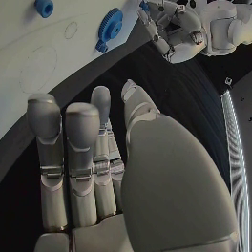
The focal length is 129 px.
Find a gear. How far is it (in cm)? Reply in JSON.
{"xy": [111, 25], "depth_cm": 20.2}
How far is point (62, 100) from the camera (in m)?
0.277
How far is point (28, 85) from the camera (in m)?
0.133
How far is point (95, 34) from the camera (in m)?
0.202
